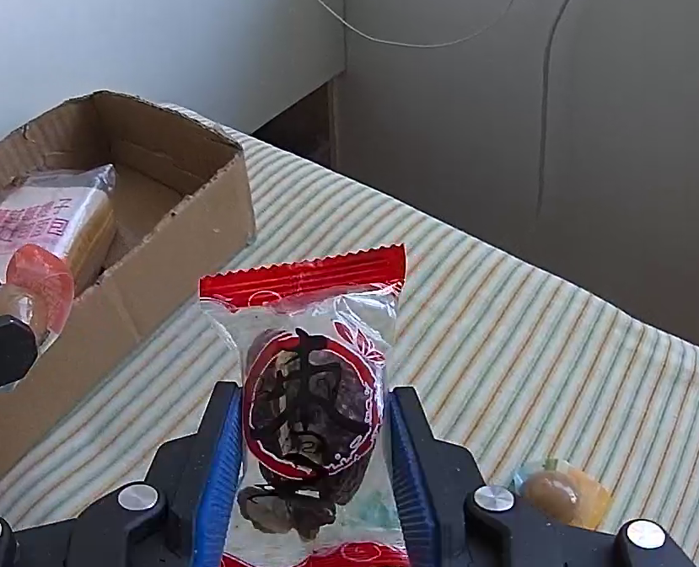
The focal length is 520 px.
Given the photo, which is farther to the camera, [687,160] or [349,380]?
[687,160]

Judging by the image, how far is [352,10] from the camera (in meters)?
0.628

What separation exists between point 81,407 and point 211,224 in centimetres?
11.7

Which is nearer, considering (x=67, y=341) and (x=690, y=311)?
(x=67, y=341)

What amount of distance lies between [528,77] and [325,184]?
34.7 cm

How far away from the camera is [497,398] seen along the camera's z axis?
0.787ft

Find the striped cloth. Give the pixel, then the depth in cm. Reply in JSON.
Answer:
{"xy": [643, 369], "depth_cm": 24.5}

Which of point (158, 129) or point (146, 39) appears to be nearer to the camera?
point (158, 129)

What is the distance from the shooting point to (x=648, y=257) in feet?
1.891

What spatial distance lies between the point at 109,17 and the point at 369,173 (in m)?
0.499

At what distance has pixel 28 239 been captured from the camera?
0.777 ft

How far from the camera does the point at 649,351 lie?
9.92 inches

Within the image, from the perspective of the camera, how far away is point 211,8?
460 mm

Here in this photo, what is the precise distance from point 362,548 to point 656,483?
0.177 meters

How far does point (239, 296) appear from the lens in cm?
13.1

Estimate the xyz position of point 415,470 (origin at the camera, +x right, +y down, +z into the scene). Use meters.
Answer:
(0.012, 0.034, 0.090)

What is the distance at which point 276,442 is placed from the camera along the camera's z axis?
0.108 metres

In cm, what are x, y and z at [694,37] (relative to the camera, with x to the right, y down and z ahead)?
(34.9, -23.8, 39.1)
